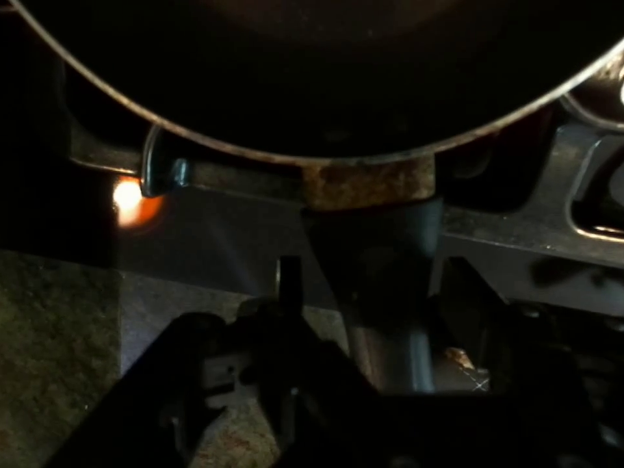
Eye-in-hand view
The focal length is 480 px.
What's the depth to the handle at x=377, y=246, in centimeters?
14.2

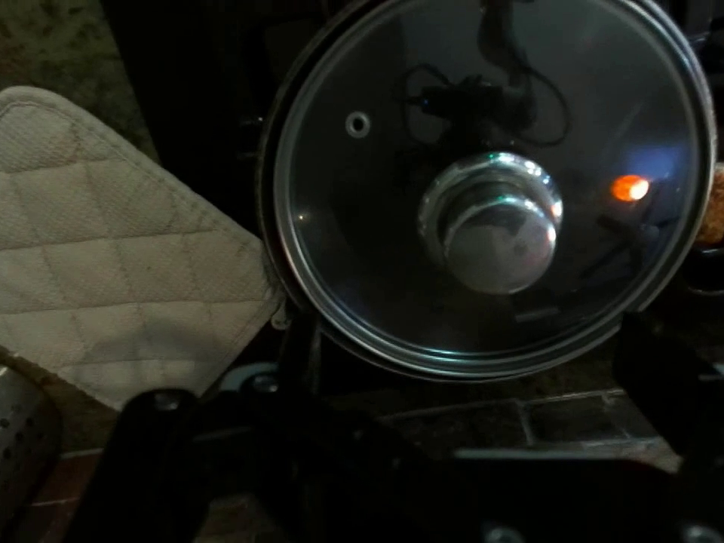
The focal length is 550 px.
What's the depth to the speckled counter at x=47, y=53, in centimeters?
31.0

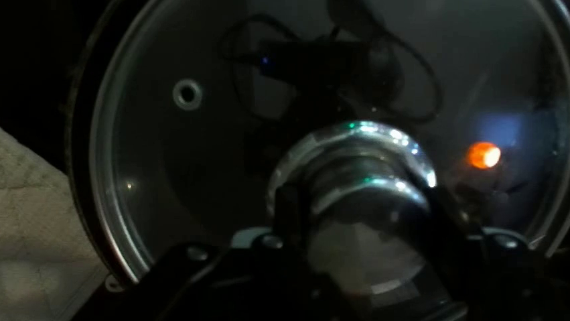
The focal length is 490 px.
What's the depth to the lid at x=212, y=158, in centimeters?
19.1

